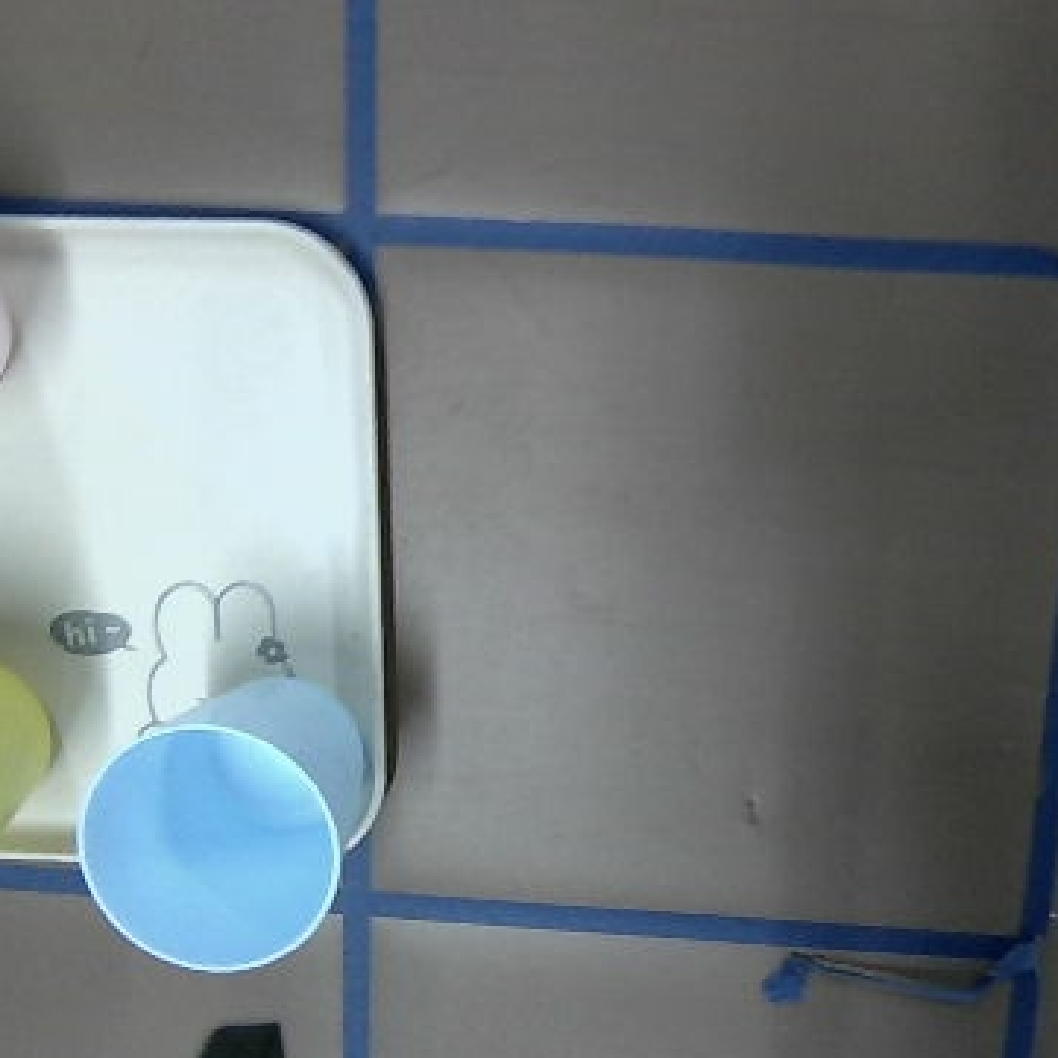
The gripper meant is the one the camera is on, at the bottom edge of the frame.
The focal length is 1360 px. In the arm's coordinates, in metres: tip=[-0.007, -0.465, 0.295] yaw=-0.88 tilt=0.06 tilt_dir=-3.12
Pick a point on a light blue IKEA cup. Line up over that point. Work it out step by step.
Light blue IKEA cup: at (206, 822)
Spot straight below the gripper: (686, 587)
Offset right in the image ~ -0.162 m
Offset up in the image ~ -0.074 m
Image right, in the arm's axes = (cos(yaw), sin(yaw)) = (cos(-0.88), sin(-0.88)) = (0.637, -0.771)
Image up, in the arm's axes = (-sin(yaw), cos(yaw)) = (0.771, 0.637)
Move = offset right * image right + offset up * image up = -0.162 * (0.637, -0.771) + (-0.074) * (0.771, 0.637) = (-0.160, 0.078) m
Goal = tip + move = (-0.007, -0.465) + (-0.160, 0.078) = (-0.167, -0.387) m
Length of the move = sqrt((-0.160)**2 + 0.078**2) = 0.178 m
Lined up to begin with (within 0.02 m)? 0.178 >= 0.02, so no
